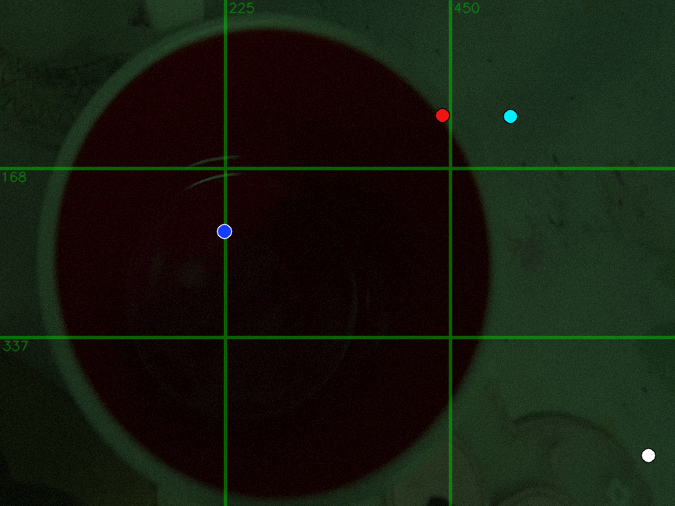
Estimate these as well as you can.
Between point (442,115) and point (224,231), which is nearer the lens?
point (442,115)
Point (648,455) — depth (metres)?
0.210 m
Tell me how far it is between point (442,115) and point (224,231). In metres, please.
0.087 m
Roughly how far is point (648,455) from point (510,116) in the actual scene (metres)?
0.130 m
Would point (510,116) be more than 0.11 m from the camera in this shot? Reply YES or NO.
YES
